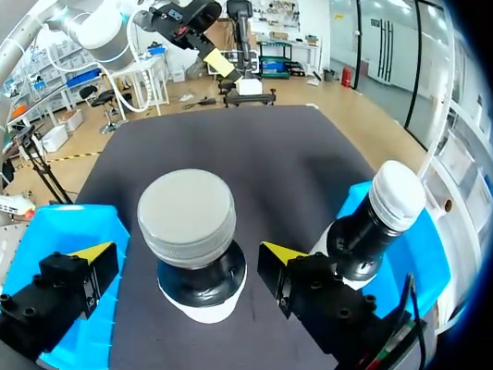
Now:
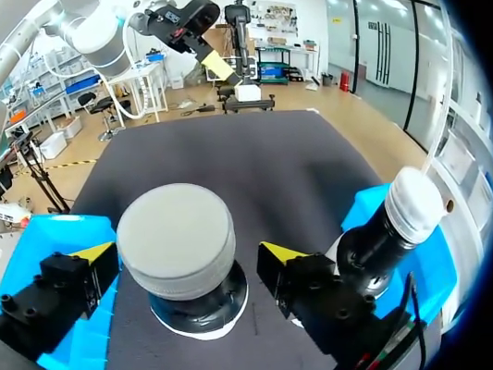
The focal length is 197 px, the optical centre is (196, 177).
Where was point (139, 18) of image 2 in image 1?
[143, 16]
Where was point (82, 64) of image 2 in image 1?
[83, 57]
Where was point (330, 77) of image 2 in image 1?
[332, 72]
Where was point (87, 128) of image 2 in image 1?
[88, 121]
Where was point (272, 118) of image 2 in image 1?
[272, 113]
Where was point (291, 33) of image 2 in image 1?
[293, 28]
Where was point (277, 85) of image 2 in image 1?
[278, 79]
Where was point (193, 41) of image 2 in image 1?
[196, 39]
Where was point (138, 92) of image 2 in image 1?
[139, 85]
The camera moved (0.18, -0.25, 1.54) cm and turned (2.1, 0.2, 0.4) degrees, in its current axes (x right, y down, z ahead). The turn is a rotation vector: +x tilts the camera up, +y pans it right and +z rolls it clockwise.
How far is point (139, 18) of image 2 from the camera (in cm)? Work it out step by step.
Match in image 1: (143, 16)
Lens distortion: too large to triangulate
Depth ~ 24.6 cm
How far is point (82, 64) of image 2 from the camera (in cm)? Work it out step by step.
Match in image 1: (83, 57)
Lens distortion: too large to triangulate
Depth ~ 302.9 cm
